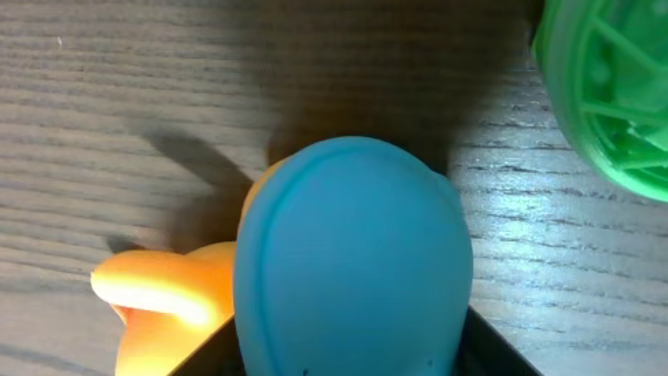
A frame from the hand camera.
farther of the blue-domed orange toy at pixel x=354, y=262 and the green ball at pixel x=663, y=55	The blue-domed orange toy.
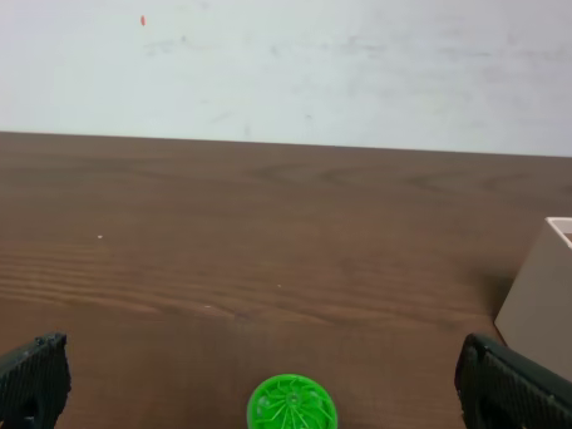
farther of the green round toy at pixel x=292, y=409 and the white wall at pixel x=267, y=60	The white wall.
